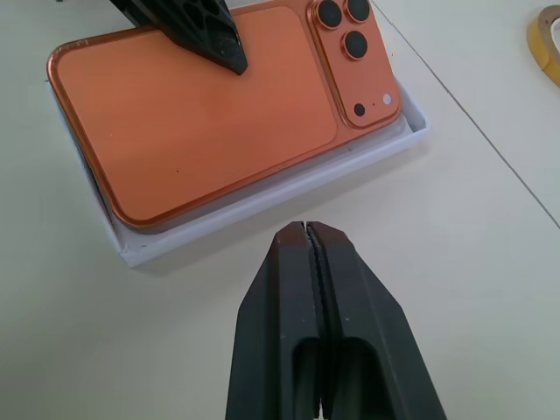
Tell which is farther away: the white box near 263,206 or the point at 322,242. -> The white box near 263,206.
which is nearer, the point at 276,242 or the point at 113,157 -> The point at 276,242.
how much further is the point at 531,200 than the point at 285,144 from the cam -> 6.3 cm.
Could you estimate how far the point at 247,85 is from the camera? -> 15.9 cm.
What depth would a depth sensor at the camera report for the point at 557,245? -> 22.0 cm.
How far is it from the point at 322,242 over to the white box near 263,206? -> 10.2 cm.
